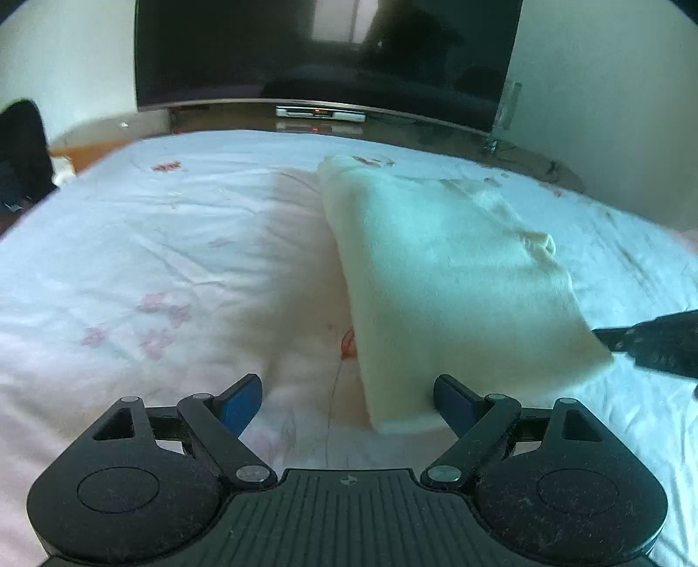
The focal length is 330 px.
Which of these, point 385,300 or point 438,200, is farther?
point 438,200

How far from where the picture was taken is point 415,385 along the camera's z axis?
14.9cm

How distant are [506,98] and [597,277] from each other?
92.1 cm

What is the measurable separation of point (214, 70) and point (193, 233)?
2.770ft

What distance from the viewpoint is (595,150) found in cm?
101.0

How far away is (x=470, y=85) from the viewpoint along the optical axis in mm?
749

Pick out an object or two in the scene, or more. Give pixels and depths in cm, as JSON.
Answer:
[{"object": "white garment", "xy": [441, 271], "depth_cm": 20.1}, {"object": "bed", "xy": [153, 244], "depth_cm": 21.6}]

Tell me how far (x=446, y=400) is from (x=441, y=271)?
3.94 inches

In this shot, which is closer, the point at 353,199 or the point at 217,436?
the point at 217,436

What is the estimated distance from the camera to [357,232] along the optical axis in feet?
0.700

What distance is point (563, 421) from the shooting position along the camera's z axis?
0.072 metres

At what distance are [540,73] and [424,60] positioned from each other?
0.572 meters

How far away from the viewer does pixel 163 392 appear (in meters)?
0.139

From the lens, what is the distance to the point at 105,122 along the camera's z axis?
860 millimetres

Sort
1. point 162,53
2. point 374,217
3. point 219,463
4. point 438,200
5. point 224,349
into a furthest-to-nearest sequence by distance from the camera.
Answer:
1. point 162,53
2. point 438,200
3. point 374,217
4. point 224,349
5. point 219,463

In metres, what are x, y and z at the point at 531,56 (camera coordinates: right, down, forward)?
(0.688, -0.914, 0.806)

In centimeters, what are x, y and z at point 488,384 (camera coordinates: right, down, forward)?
(7.4, 4.5, 15.5)

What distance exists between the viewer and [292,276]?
0.702 ft
